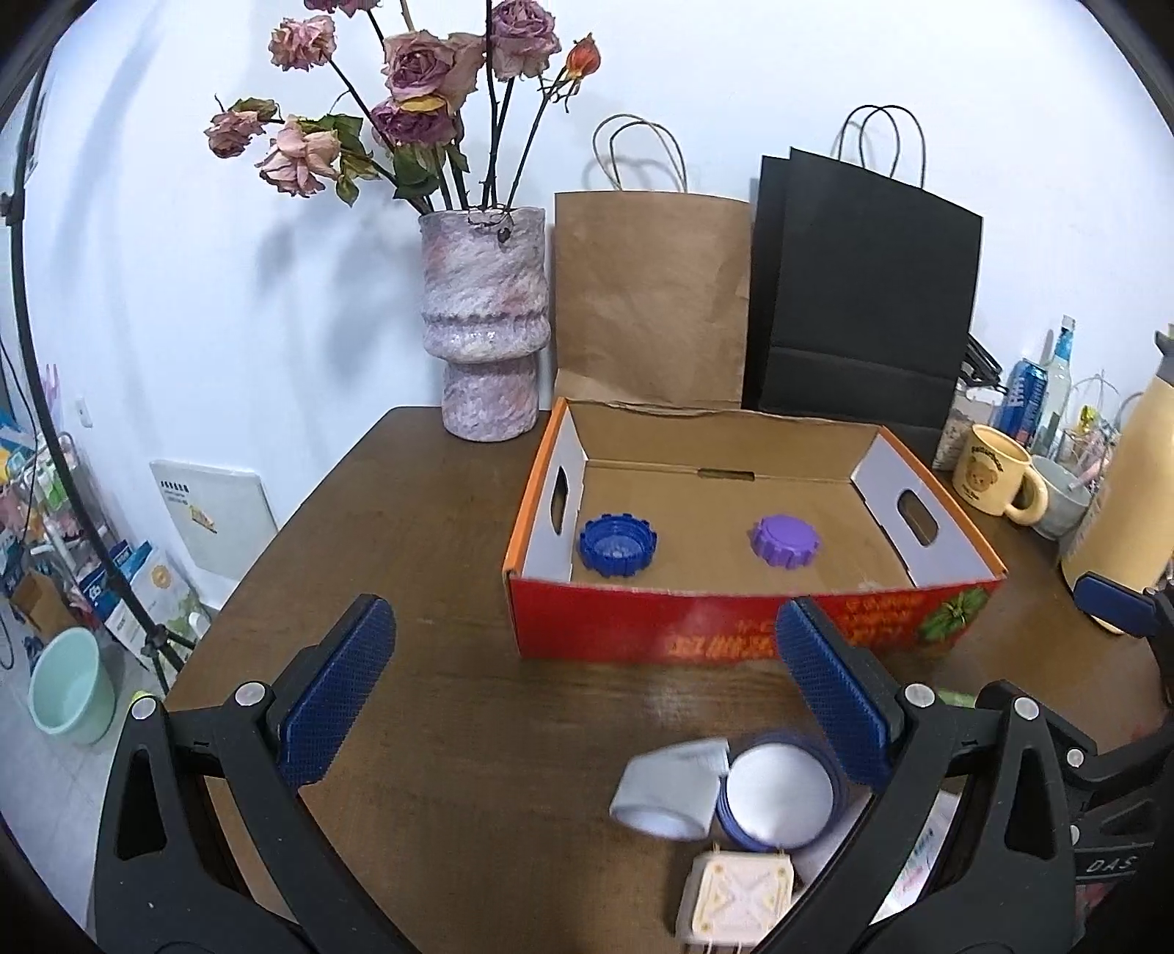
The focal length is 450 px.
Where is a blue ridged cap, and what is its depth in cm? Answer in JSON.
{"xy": [618, 544], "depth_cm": 31.2}
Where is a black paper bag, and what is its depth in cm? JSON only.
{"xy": [863, 294], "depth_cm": 35.7}
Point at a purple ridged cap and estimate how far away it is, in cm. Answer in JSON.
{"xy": [784, 540], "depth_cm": 31.6}
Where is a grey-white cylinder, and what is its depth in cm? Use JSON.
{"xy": [672, 789], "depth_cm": 14.2}
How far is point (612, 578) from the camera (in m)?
0.305
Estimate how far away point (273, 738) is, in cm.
5.1
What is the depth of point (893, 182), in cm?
29.7
